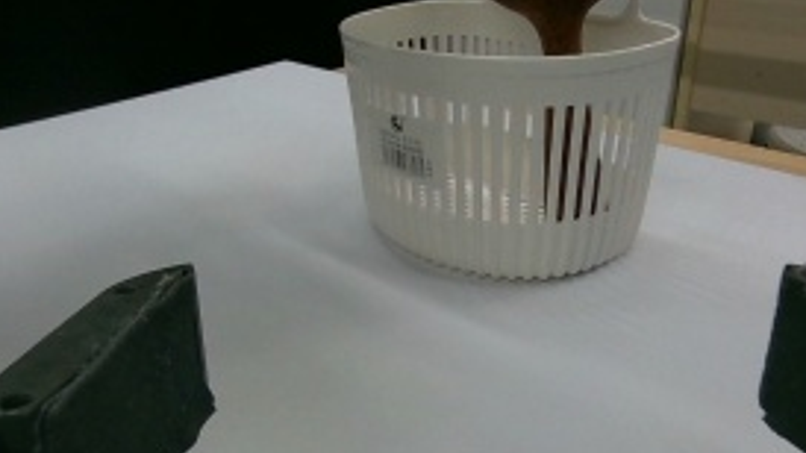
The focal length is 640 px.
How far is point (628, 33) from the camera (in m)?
0.30
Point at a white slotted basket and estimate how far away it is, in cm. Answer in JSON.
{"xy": [510, 133], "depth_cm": 25.2}
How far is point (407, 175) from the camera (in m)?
0.28
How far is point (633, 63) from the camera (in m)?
0.25
